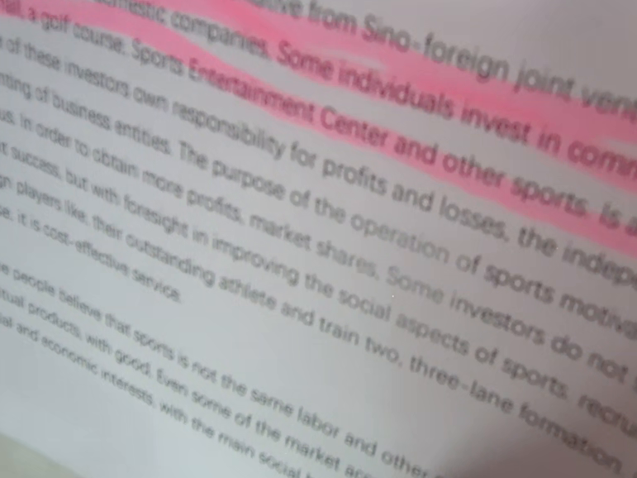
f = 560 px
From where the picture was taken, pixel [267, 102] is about 8.9 cm away.
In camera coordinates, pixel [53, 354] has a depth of 13.8 cm.
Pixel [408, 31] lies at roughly 7.3 cm from the camera.
